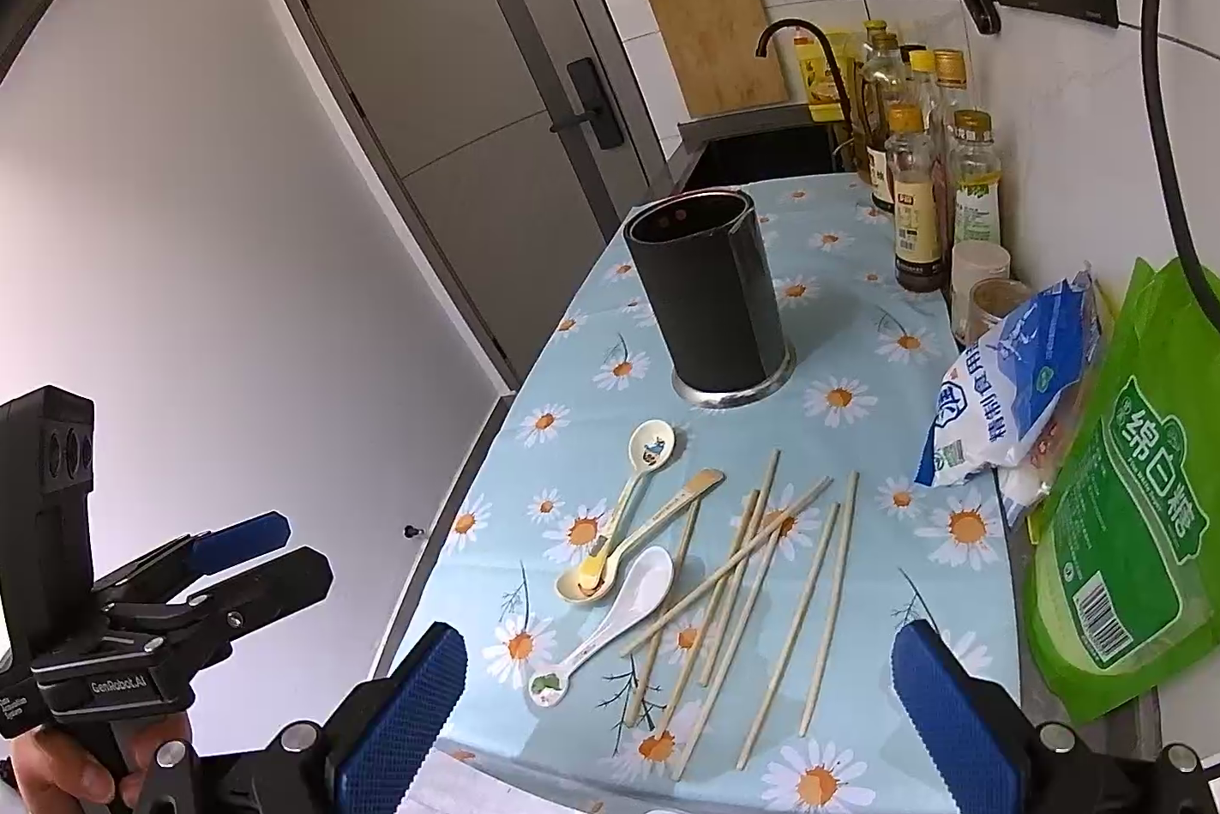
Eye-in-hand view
Q: Can you estimate how wide the tall black utensil holder actually is (mm)? Number only.
A: 101
Q: I'm wondering how far the blue-white bag at (1018, 386) is from the daisy tablecloth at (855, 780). [mm] Number only.
A: 264
Q: What distance separates the tall black utensil holder from the camera (mm)? Number only.
A: 388
